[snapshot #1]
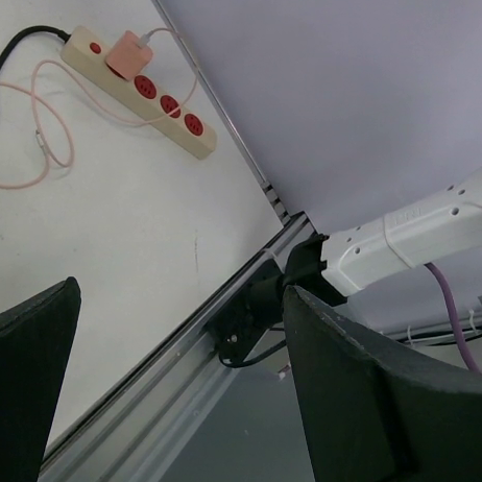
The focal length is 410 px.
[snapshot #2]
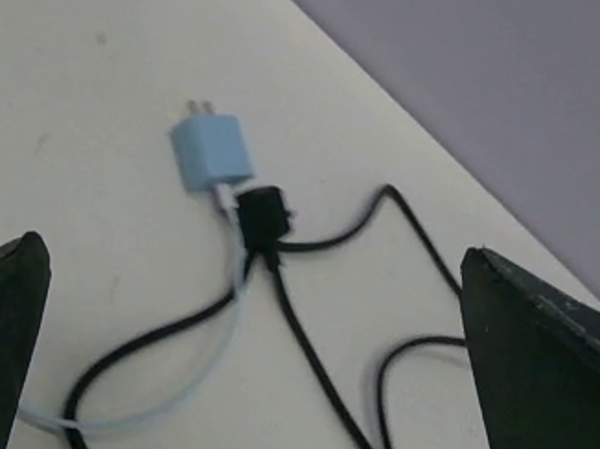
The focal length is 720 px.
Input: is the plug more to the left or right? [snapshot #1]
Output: left
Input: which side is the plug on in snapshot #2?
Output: left
